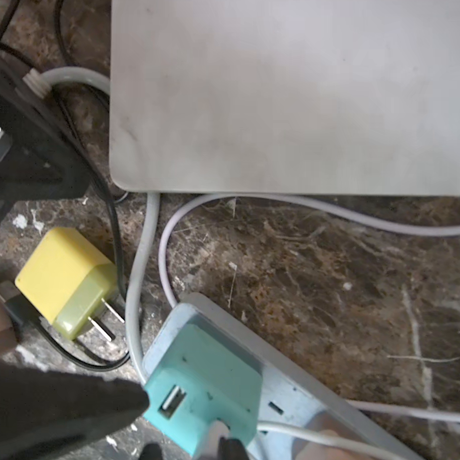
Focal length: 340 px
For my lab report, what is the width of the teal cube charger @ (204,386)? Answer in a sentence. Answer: I'd estimate 3.9 cm.
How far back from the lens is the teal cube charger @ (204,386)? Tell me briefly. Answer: Somewhere near 11.5 cm.
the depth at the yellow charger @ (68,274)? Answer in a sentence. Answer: That's 17.6 cm.
